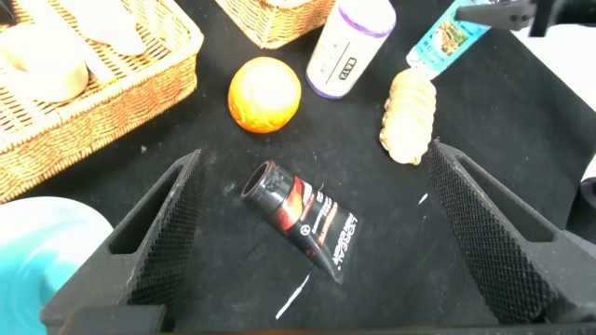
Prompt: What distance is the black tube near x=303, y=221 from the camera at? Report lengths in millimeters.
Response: Approximately 273 millimeters.

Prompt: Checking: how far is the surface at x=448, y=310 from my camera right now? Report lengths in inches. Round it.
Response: Approximately 13 inches.

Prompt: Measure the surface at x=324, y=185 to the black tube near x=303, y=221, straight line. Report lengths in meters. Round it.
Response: Approximately 0.07 meters.

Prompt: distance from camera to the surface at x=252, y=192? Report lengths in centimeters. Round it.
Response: Approximately 26 centimeters.

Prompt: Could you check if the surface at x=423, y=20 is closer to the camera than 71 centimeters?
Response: Yes.

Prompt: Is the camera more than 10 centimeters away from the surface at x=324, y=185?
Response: Yes.

